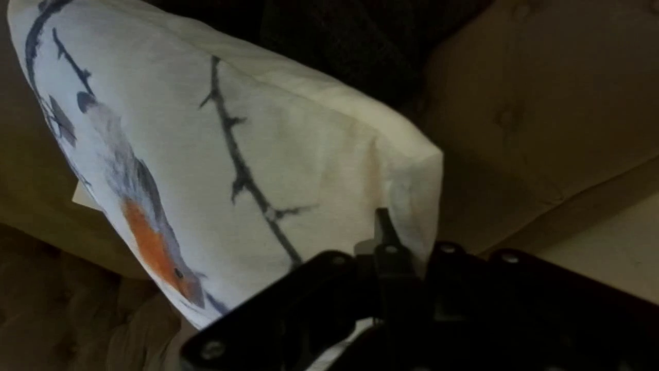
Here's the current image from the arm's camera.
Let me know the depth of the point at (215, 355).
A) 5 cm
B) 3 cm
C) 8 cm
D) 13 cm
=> C)
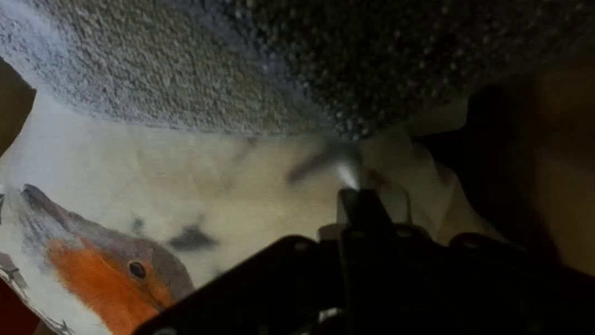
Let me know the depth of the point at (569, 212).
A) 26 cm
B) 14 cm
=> A)
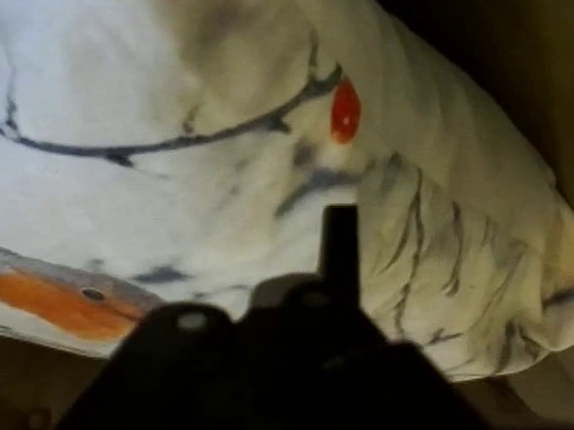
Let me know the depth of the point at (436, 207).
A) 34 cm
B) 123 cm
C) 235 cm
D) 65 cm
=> A)
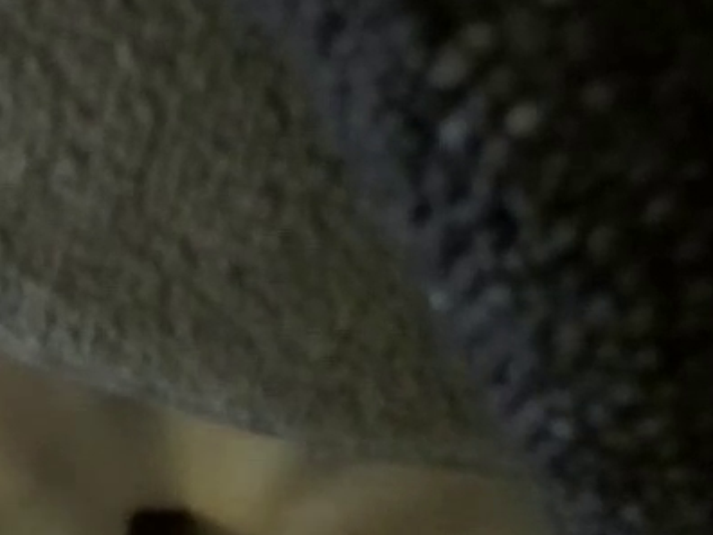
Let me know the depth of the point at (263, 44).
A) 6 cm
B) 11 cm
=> B)
